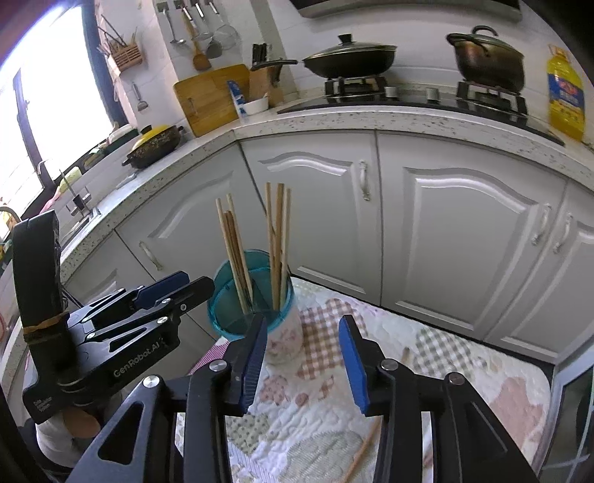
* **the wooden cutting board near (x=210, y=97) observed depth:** 28.6 in
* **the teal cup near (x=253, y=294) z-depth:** 13.0 in
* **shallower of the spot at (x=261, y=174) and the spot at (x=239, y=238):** The spot at (x=239, y=238)
